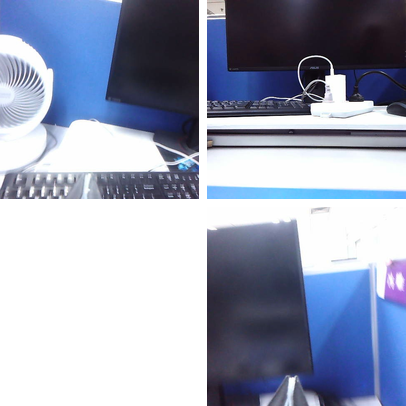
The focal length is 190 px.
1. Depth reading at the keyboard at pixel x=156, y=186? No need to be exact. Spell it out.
Thirty-seven centimetres.
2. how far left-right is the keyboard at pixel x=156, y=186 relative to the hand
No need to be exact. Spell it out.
Eleven centimetres to the right.
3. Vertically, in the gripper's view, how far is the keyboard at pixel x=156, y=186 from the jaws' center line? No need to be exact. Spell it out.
Twenty-five centimetres down.
